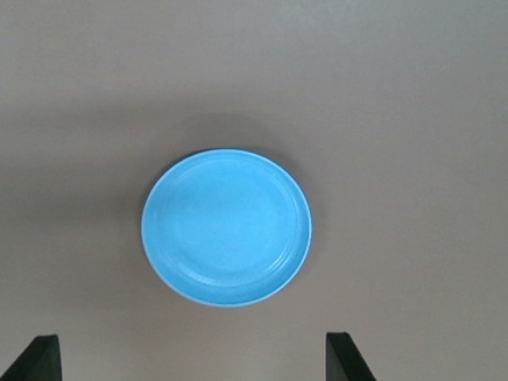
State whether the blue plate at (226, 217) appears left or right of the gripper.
Right for the blue plate at (226, 217).
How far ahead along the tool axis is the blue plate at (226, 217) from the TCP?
The blue plate at (226, 217) is 0.375 m ahead.
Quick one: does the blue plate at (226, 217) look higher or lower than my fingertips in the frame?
In the frame, the blue plate at (226, 217) appears higher than the fingertips.
